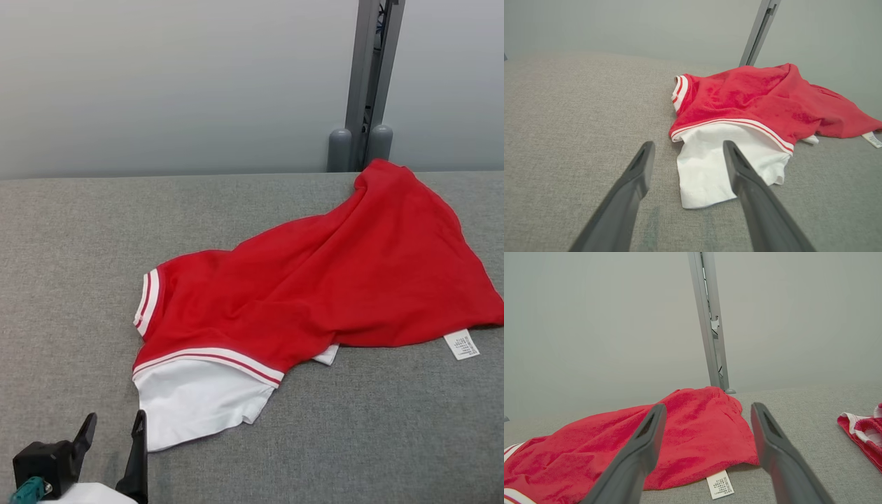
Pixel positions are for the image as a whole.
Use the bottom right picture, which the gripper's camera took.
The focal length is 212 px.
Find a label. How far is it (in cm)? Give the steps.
Pixel: (720, 484)
Edge pixels: (716, 473), (723, 496)
Size in the image = √((723 - 716)² + (496 - 473)²) = 24 px
Physical size ≈ 2.6 cm
Distance from the camera = focal length × physical size / size in the image = 212 × 2.6 / 24 = 23.0 cm
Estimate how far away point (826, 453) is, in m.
0.255
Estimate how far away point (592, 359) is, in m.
0.759
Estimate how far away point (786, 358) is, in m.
0.692
